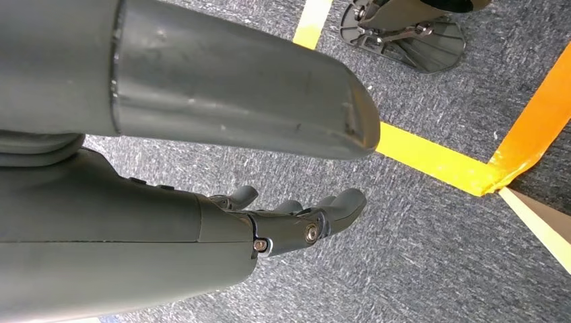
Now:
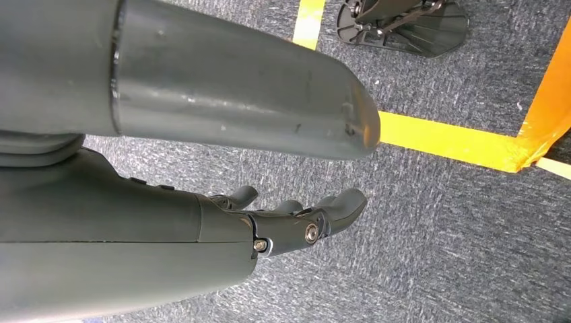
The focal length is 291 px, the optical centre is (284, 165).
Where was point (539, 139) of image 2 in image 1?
[506, 169]
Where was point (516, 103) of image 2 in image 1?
[493, 132]
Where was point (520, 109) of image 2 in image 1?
[496, 138]
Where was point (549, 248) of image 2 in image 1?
[494, 269]
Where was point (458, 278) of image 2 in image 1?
[410, 283]
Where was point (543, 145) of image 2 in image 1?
[508, 175]
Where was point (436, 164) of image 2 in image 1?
[410, 176]
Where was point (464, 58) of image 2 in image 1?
[454, 80]
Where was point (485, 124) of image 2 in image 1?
[462, 146]
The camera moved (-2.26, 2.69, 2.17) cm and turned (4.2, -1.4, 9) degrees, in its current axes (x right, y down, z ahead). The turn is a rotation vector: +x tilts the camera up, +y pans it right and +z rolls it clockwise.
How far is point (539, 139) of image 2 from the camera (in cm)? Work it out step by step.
Same point in image 1: (506, 169)
Lens distortion: small
Without the rotation = (506, 169) rotated by (-4.2, 1.4, -9) degrees = (517, 155)
Shift in x = 517 - 539 = -22 px
Pixels from centre = 517 - 284 = 233 px
Depth = (focal length * move right - pixels from centre * move ahead) / shift = (291 * (-2.26) - 233 * 2.17) / (-22) = (-657.66 - 505.61) / (-22) = -1163.27 / (-22) = 52.9 cm
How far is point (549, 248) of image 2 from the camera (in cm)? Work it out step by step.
Same point in image 1: (494, 269)
Lens distortion: small
Without the rotation = (494, 269) rotated by (-4.2, 1.4, -9) degrees = (527, 259)
Shift in x = 527 - 549 = -22 px
Pixels from centre = 527 - 284 = 243 px
Depth = (focal length * move right - pixels from centre * move ahead) / shift = (291 * (-2.26) - 243 * 2.17) / (-22) = (-657.66 - 527.31) / (-22) = -1184.97 / (-22) = 53.9 cm
